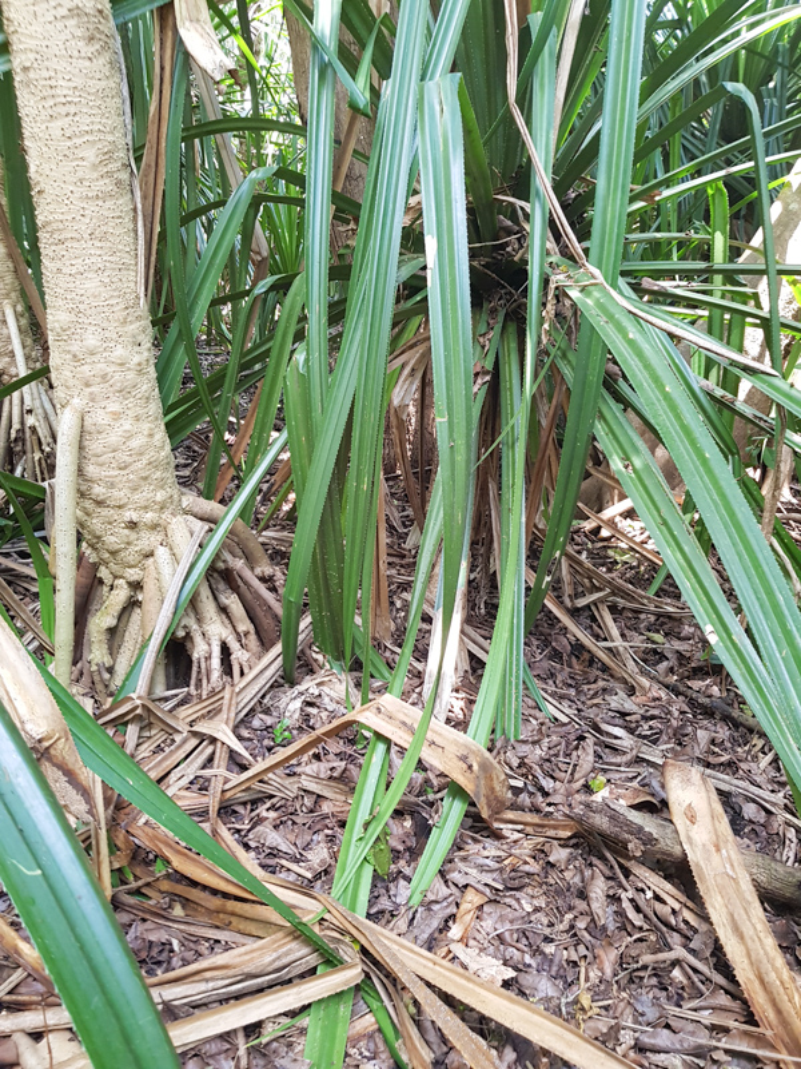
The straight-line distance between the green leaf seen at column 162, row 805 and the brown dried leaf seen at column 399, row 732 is 365 mm.
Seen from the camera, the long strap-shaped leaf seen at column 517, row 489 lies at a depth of 1087 mm.
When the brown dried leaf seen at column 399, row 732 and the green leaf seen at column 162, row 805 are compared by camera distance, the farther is the brown dried leaf.
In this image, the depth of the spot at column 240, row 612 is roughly 1452 mm.
